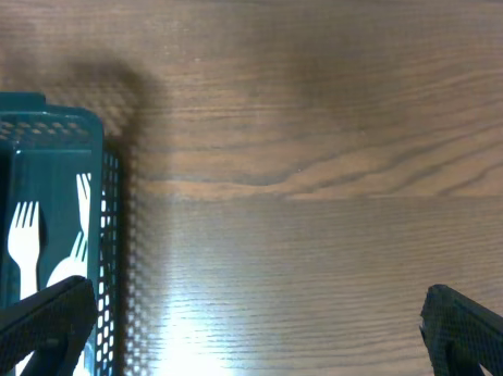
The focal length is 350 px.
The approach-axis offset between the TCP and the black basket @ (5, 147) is 21.3 centimetres.
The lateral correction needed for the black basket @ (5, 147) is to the left.
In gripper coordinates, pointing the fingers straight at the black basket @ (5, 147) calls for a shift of 21.8 centimetres to the left and 3.0 centimetres down.
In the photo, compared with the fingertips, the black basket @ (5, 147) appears higher.
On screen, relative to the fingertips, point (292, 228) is higher.
